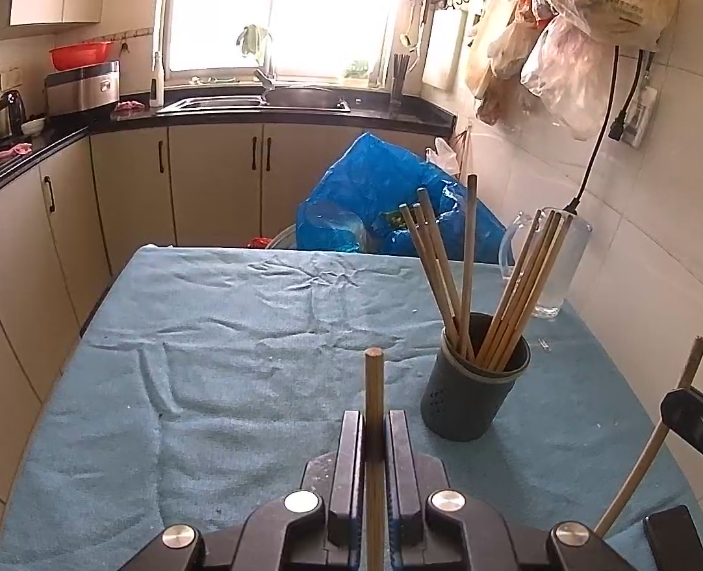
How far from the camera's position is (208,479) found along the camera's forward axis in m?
0.288

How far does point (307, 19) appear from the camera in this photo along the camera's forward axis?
5.438ft

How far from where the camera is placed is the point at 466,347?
0.327 metres

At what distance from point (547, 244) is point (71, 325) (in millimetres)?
1565

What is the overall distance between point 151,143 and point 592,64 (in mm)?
1423

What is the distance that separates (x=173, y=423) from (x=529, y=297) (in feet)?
1.143

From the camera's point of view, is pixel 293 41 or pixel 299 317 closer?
pixel 299 317

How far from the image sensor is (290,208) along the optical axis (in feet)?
5.048

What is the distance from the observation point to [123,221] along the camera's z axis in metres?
1.477

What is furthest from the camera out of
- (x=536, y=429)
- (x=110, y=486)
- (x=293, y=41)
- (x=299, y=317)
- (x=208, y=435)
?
(x=293, y=41)

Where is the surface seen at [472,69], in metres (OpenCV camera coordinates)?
(0.339, -0.639, 1.005)

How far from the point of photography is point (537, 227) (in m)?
0.349

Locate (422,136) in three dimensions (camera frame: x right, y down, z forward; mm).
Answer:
(262, -572, 1428)

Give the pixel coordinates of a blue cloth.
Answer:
(249, 379)

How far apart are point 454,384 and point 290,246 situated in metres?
0.692

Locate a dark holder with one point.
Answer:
[473,399]

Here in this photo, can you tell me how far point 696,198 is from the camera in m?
0.420

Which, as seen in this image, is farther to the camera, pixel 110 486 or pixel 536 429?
pixel 536 429

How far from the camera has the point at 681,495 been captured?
0.927 feet
